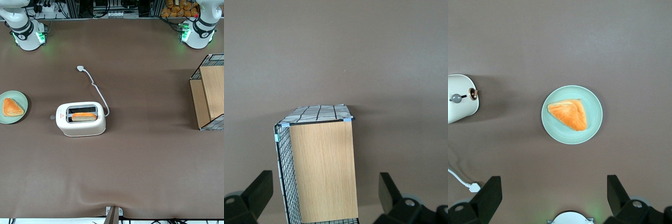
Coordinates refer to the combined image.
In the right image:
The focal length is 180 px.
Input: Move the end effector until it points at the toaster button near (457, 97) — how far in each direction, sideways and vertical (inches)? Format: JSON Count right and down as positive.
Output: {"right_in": -10.6, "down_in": -2.0}
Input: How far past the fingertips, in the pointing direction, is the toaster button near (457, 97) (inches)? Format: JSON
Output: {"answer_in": 12.0}
